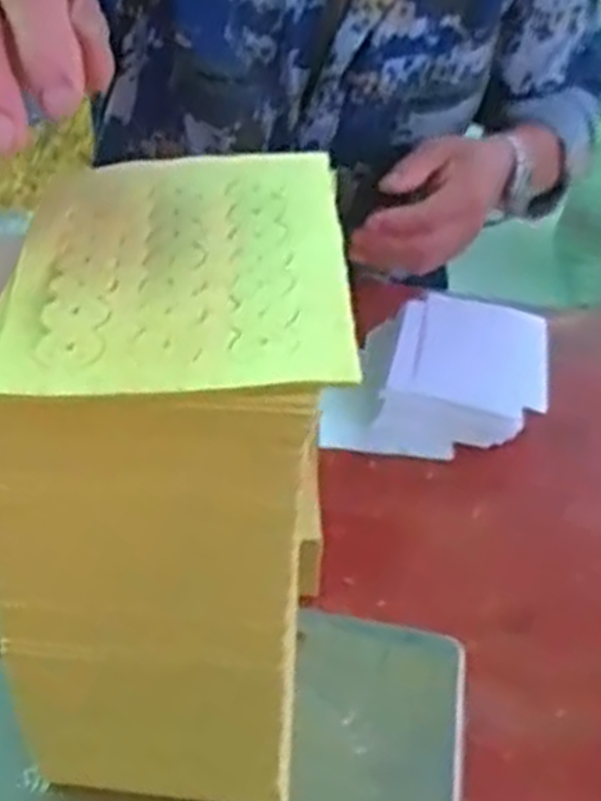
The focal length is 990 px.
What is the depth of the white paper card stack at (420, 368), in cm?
86.4
